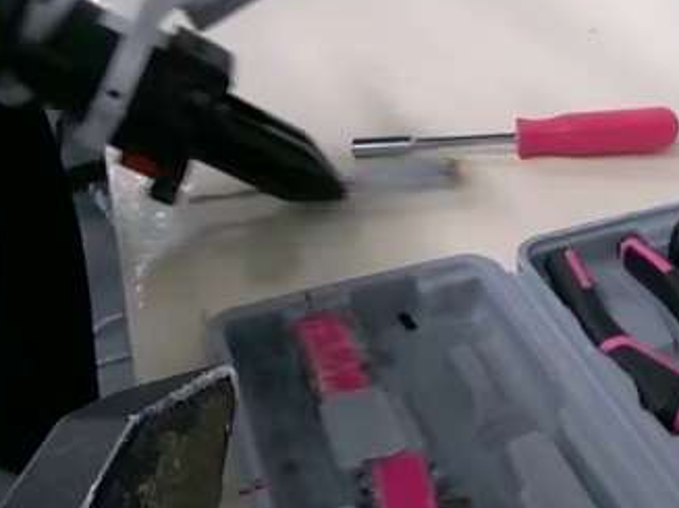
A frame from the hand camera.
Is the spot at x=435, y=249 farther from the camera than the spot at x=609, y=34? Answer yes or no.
No.

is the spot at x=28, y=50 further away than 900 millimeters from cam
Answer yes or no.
No.

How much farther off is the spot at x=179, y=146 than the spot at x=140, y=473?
296 millimeters.

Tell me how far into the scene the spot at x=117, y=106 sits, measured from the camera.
356 millimeters.

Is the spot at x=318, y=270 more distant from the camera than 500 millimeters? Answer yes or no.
No.

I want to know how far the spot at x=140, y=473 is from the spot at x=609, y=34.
533 millimeters.

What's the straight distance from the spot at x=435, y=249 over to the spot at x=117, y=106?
145 millimeters.

